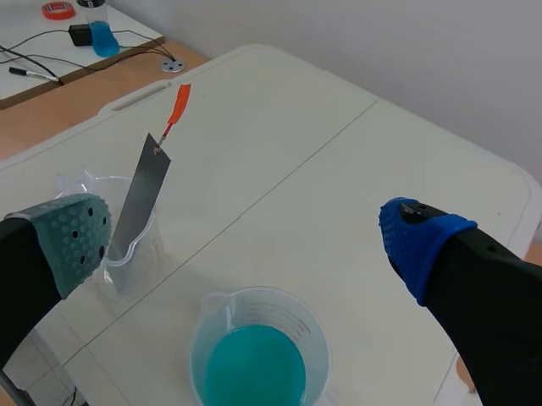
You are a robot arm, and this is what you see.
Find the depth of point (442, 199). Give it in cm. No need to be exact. ~43 cm
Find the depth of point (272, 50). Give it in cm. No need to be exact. ~61 cm
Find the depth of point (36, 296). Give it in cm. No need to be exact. ~8 cm
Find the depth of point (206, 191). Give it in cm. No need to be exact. ~41 cm
